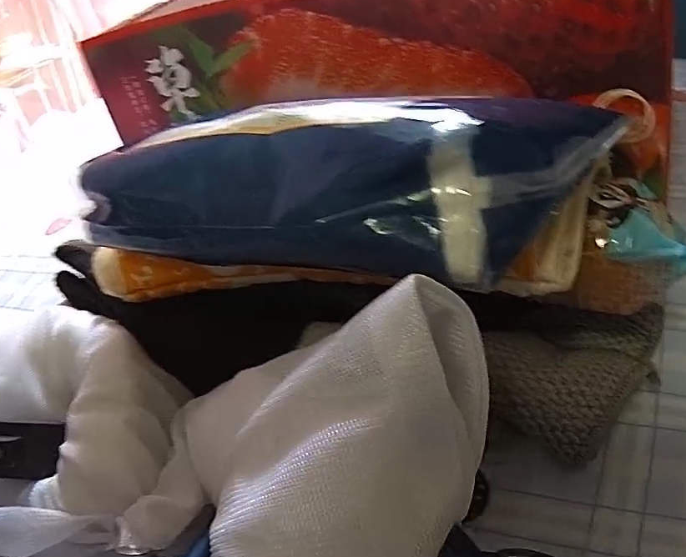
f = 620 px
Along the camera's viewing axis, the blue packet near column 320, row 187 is 13.9 cm out.
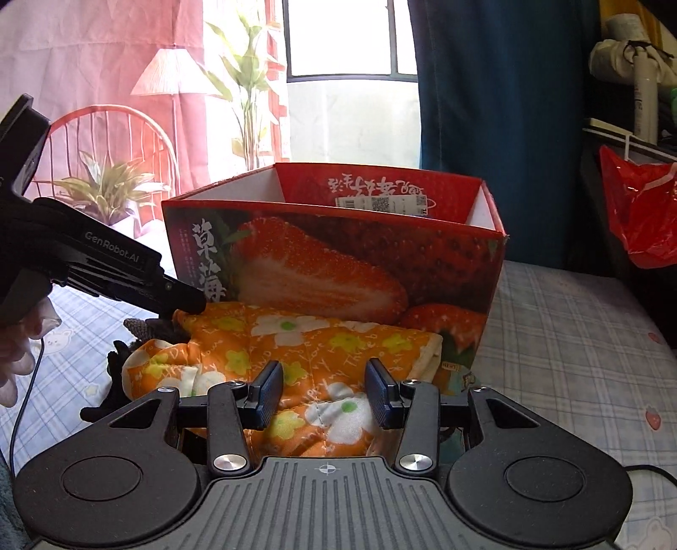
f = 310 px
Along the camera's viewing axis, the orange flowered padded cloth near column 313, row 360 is 15.4 cm out.
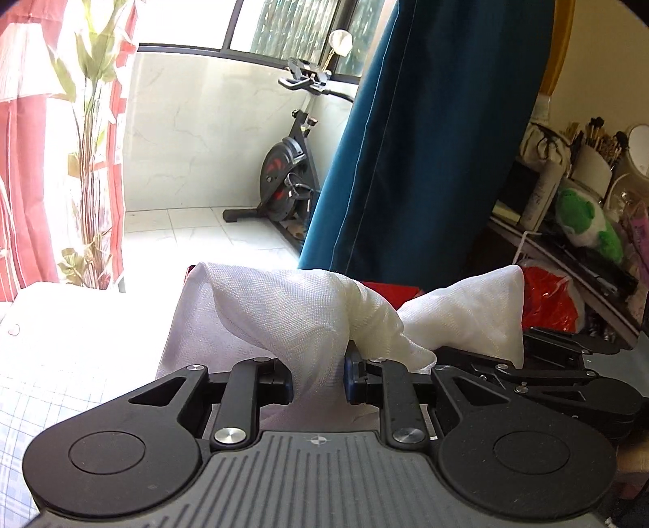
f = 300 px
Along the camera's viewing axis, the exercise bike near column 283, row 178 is 159.4 cm out.
